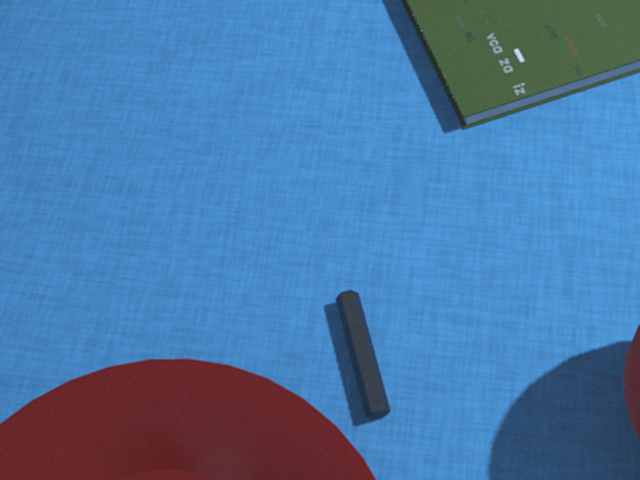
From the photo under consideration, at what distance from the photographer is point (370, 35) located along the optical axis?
1.386 ft

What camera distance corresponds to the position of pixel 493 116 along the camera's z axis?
39.3cm

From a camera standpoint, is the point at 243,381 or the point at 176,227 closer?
the point at 243,381

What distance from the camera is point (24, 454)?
33.3 centimetres

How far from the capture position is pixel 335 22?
0.428 meters

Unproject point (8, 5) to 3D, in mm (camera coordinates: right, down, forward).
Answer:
(-153, -115, 456)

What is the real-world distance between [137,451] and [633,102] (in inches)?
9.62

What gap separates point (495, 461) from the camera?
1.069 ft

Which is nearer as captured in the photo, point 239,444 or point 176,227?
point 239,444

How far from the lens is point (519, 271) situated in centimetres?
35.9

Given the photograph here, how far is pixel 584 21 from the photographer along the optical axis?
15.77 inches

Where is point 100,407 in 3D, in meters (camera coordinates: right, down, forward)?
(-0.080, 0.061, 0.337)

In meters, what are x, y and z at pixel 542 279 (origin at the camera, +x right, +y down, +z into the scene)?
(0.085, 0.015, 0.356)

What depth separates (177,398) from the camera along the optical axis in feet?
1.103

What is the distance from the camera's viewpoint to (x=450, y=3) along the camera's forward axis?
0.414 m

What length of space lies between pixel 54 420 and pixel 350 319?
0.373 feet

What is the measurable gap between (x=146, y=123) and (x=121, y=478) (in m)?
0.159

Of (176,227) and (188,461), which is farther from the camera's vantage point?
(176,227)

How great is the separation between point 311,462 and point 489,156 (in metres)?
0.148

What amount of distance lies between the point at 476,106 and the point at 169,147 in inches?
5.23

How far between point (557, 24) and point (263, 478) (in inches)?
8.97
